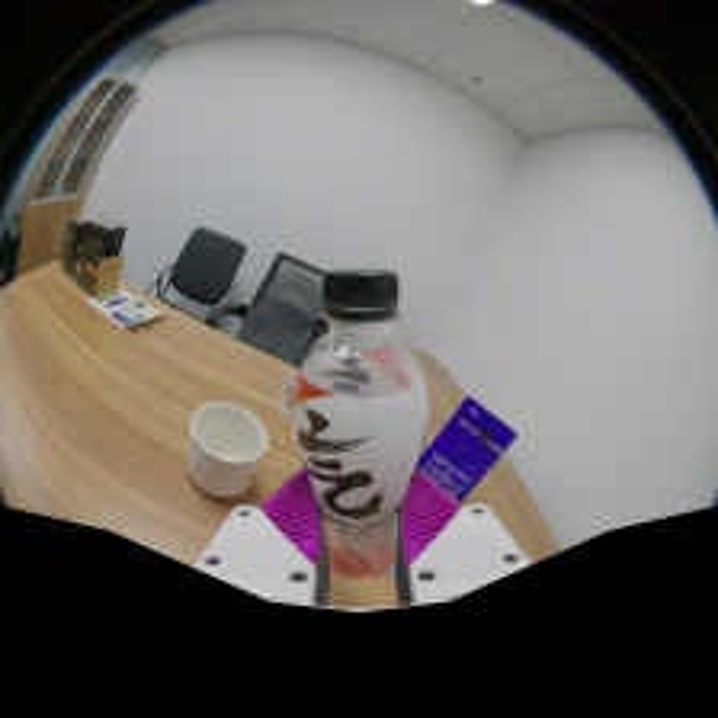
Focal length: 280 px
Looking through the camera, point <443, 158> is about 1.382 m away.
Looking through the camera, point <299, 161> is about 1.335 m away.
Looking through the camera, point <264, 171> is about 1.330 m away.
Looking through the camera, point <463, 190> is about 1.466 m away.
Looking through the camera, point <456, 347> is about 1.439 m away.
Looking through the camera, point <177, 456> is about 0.287 m away.
